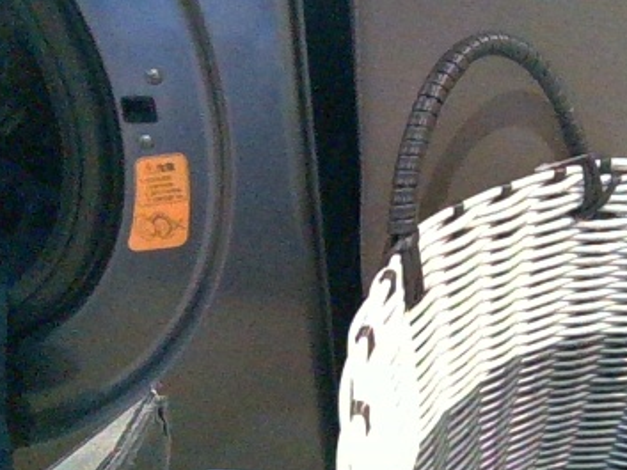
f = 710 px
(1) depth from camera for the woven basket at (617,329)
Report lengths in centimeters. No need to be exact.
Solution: 35 centimeters
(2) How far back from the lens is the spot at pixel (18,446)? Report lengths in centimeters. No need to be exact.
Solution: 47 centimeters
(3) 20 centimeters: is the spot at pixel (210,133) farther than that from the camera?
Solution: yes
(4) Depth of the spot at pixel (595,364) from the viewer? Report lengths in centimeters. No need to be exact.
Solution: 36 centimeters
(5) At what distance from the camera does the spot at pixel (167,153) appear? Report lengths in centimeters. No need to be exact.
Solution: 34 centimeters
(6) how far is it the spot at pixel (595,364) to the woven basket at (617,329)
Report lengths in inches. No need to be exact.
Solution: 1 inch
